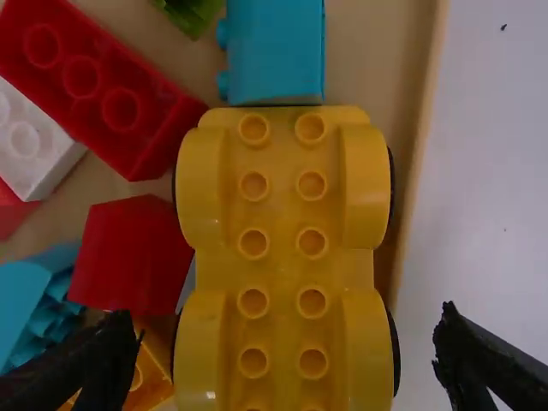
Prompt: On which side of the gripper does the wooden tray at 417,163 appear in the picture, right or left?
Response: Right.

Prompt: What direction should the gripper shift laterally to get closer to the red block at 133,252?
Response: Left.

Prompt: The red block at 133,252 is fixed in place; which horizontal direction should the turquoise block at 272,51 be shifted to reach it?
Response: Left.

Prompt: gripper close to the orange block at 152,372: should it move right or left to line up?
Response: Left.

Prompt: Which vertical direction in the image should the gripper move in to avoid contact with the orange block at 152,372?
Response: Up.

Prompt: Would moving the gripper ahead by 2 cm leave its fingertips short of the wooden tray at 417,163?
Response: Yes.

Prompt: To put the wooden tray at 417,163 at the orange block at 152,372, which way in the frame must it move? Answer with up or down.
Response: Down.

